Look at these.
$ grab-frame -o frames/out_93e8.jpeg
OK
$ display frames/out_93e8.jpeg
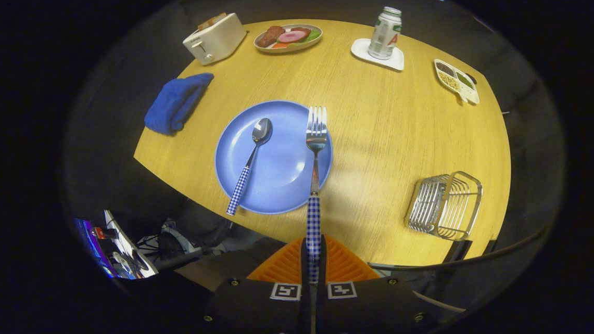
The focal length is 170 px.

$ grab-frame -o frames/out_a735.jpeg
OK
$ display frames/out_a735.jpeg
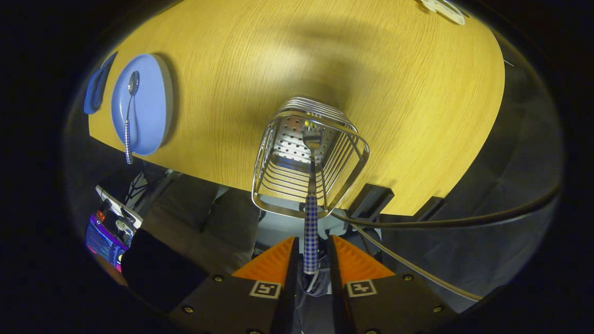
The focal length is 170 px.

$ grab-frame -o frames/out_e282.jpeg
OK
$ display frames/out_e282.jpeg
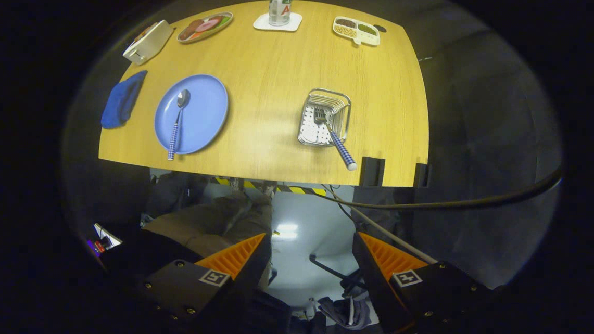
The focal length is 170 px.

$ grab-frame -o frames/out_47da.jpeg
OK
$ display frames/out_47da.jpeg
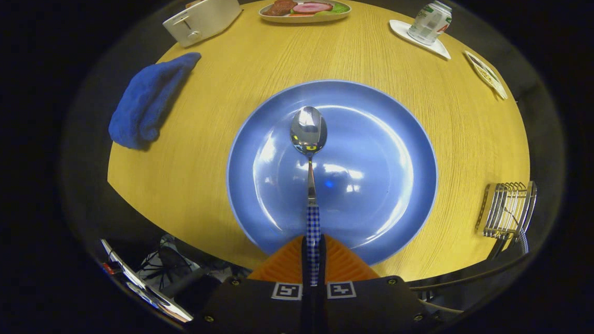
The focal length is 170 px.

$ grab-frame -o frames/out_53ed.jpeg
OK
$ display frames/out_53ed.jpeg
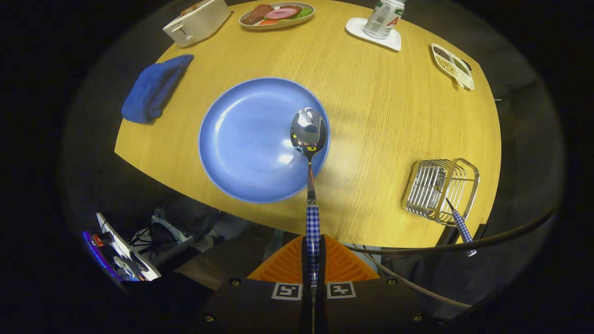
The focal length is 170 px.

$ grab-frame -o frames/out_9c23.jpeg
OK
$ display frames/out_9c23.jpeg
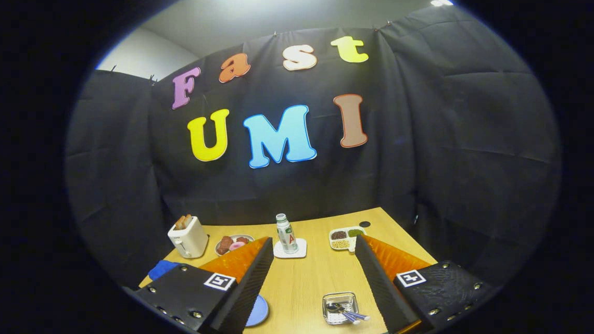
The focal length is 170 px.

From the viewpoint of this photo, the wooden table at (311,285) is 40.3 cm away.
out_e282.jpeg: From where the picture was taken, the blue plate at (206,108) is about 32.9 cm away.
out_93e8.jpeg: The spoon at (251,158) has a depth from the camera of 28.2 cm.
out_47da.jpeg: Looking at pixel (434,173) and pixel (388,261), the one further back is pixel (388,261).
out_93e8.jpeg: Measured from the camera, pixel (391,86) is 28.6 cm away.
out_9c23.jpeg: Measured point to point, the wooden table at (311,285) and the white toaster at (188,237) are 54.6 cm apart.
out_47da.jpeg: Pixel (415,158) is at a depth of 14.8 cm.
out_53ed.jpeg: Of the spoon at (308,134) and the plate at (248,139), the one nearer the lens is the spoon.
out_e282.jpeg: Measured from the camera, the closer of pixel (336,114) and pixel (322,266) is pixel (336,114).
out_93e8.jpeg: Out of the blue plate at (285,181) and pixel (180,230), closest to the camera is the blue plate at (285,181).
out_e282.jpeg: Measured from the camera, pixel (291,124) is 35.6 cm away.
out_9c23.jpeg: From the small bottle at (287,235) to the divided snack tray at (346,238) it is 24.2 cm.
